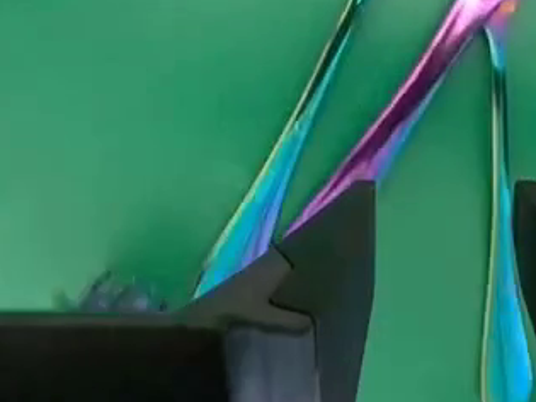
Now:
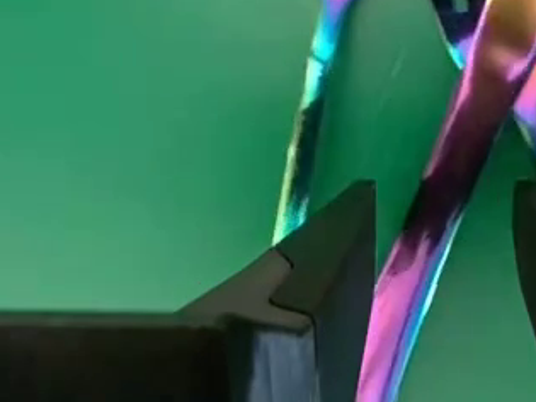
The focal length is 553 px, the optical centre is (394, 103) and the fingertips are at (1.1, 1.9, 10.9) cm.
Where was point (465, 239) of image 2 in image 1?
[421, 135]
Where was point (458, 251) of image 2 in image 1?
[414, 142]
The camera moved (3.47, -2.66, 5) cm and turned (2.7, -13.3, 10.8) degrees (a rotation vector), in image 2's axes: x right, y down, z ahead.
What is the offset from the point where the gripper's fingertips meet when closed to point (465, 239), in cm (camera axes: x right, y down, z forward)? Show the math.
In image 1: (421, 135)
Lens distortion: small
Without the rotation = (421, 135) rotated by (-2.7, 13.3, -10.8) degrees = (562, 145)
Disparity in x = 562 - 465 = 97 px
Pixels from centre = 562 - 394 = 168 px
Depth = (focal length * move right - pixels from centre * move ahead) / disparity = (553 * 3.47 - 168 * 5) / 97 = (1918.91 - 840) / 97 = 1078.91 / 97 = 11.1 cm
Right of the camera = (x - centre x) * depth / focal length = (465 - 394) * 11.1 / 553 = 1.4 cm
Down from the camera = (y - centre y) * depth / focal length = (239 - 103) * 11.1 / 553 = 2.7 cm
From the fingertips = (right, down, depth) - fingertips = (1.4, 2.7, 11.1) - (1.1, 1.9, 10.9) = (0.3, 0.8, 0.2) cm
Between the fingers? yes
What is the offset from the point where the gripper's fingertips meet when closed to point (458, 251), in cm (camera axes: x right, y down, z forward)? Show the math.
In image 1: (414, 142)
Lens distortion: small
Without the rotation = (414, 142) rotated by (-2.7, 13.3, -10.8) degrees = (556, 153)
Disparity in x = 556 - 458 = 98 px
Pixels from centre = 556 - 394 = 162 px
Depth = (focal length * move right - pixels from centre * move ahead) / disparity = (553 * 3.47 - 162 * 5) / 98 = (1918.91 - 810) / 98 = 1108.91 / 98 = 11.3 cm
Right of the camera = (x - centre x) * depth / focal length = (458 - 394) * 11.3 / 553 = 1.3 cm
Down from the camera = (y - centre y) * depth / focal length = (251 - 103) * 11.3 / 553 = 3.0 cm
From the fingertips = (right, down, depth) - fingertips = (1.3, 3.0, 11.3) - (1.1, 1.9, 10.9) = (0.2, 1.1, 0.4) cm
Between the fingers? maybe
